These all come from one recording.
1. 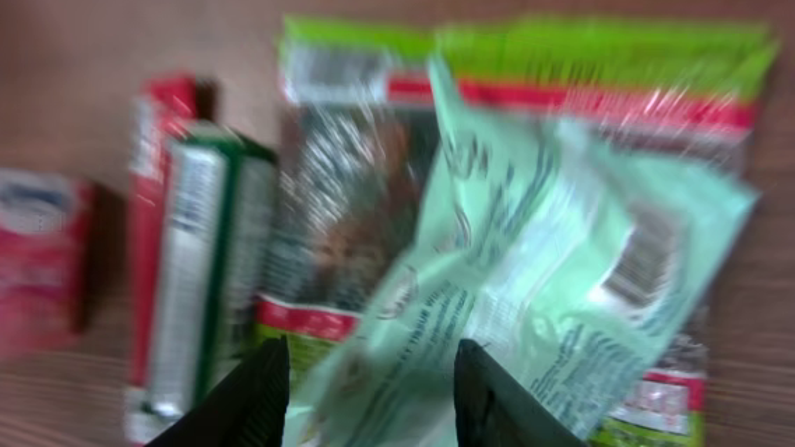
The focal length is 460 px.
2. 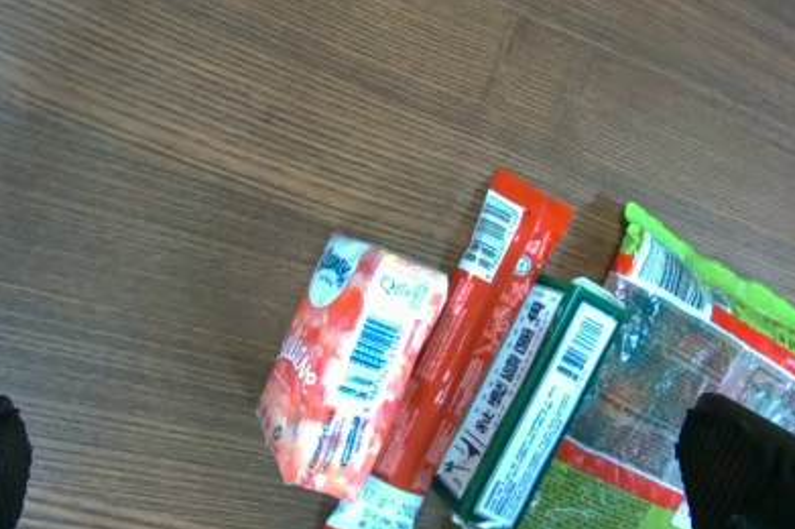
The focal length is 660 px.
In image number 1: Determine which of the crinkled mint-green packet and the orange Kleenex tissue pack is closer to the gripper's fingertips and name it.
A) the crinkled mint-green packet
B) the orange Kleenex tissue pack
A)
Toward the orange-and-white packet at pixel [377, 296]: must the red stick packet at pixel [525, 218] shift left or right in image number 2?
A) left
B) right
A)
